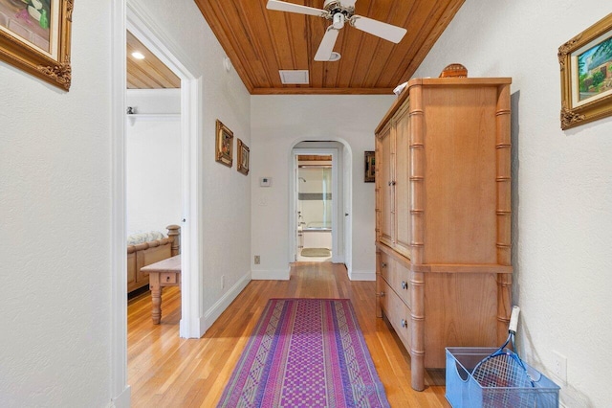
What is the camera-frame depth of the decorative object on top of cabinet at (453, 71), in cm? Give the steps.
Edges: (439, 74), (467, 73)
True size parallel to the image plane ~ 15.9 cm
Size in the image = sqrt((467 - 439)**2 + (74 - 73)**2) = 28 px
Focal length ~ 280 px
Distance from the camera = focal length * true size / size in the image = 280 * 15.9 / 28 = 159.0 cm
